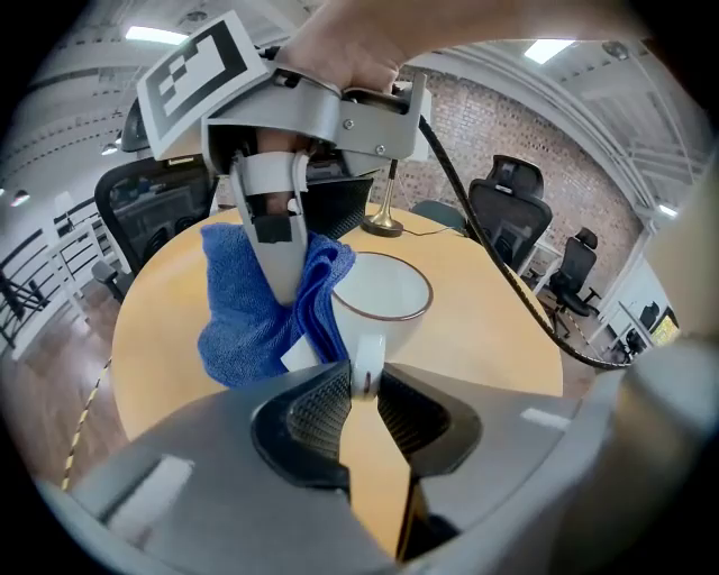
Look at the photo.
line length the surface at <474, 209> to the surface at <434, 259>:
0.81 metres.
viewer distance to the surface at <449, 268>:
0.36 metres.
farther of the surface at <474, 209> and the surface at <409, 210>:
The surface at <409, 210>.
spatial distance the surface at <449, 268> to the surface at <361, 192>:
0.30 metres.
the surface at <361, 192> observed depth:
0.14 metres.
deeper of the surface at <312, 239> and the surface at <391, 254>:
The surface at <391, 254>.
